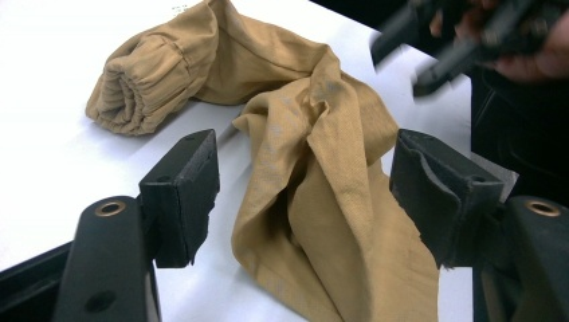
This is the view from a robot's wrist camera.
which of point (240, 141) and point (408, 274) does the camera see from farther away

point (240, 141)

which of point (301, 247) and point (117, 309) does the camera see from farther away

point (301, 247)

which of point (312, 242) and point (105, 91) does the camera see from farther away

point (105, 91)

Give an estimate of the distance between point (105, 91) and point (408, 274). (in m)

0.251

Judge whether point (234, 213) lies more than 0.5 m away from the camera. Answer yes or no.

no

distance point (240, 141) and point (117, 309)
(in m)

0.211

